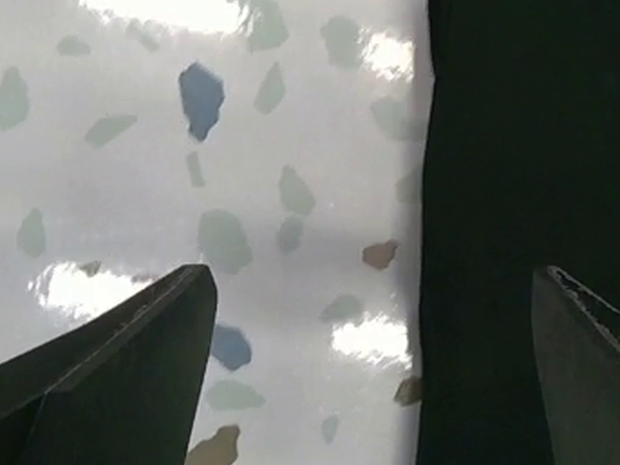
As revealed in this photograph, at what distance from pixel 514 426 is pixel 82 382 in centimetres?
16.2

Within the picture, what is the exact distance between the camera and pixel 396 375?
0.725 ft

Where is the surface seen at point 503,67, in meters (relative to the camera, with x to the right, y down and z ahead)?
(0.058, -0.049, 0.204)

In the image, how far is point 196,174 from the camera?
0.211 metres

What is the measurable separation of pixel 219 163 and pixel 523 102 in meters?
0.092

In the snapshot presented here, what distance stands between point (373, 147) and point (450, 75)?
1.26 inches

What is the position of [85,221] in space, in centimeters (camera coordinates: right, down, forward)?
(-6.3, -0.4, 21.3)

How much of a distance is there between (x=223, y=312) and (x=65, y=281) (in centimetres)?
4.5

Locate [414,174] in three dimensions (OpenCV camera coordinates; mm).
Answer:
(32, -18, 211)

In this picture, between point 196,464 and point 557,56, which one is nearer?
point 557,56

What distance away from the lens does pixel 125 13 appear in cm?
20.3

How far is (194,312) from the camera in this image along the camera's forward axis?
5.48 inches

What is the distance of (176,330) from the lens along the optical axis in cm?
12.9

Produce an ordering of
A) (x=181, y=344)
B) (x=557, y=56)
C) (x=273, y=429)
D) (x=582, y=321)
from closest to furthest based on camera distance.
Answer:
(x=582, y=321), (x=181, y=344), (x=557, y=56), (x=273, y=429)

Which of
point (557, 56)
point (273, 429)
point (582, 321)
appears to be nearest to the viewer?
point (582, 321)

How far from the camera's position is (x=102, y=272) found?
21.5cm

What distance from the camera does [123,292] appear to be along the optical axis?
21.6 cm

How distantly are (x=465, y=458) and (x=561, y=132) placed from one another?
10.6 centimetres

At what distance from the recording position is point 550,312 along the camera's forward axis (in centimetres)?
12.8

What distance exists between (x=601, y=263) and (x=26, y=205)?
0.172 m

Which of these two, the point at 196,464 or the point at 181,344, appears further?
the point at 196,464

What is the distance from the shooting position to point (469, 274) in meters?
0.213

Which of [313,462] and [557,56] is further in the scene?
[313,462]
